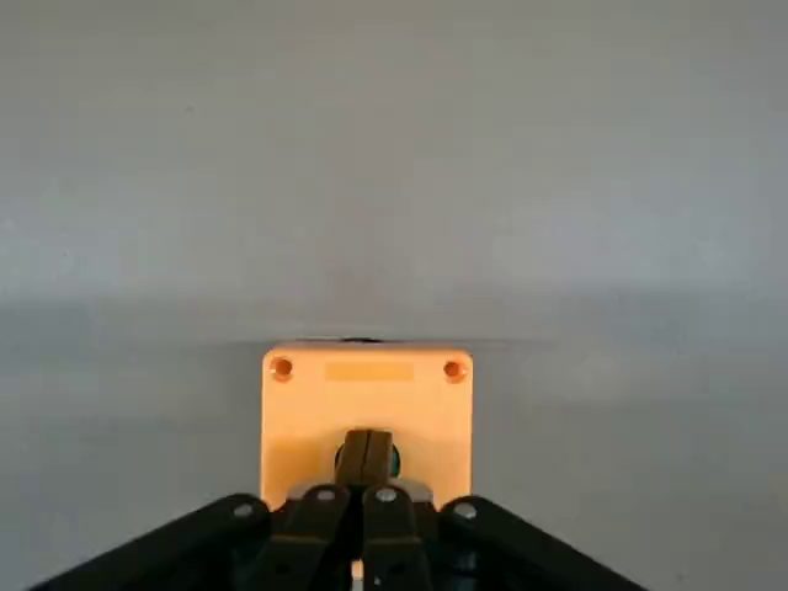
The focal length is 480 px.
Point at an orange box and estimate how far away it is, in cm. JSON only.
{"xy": [365, 408], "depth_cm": 17.2}
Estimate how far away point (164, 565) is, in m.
0.087
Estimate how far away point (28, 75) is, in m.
0.219
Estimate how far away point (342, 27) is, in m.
0.228
